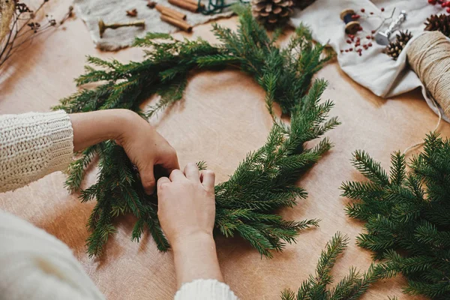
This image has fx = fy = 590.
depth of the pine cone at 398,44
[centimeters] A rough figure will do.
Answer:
Somewhere near 98 cm.
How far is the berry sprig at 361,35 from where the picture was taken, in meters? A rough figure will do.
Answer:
The depth is 1.02 m.
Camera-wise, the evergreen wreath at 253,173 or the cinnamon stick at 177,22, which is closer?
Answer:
The evergreen wreath, by the look of it.
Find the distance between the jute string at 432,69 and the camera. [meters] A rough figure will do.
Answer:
About 0.92 m.
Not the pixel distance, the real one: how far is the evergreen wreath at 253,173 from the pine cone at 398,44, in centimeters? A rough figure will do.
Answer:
It's about 35 cm.
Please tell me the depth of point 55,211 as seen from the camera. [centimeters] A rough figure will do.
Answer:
Somewhere near 84 cm.
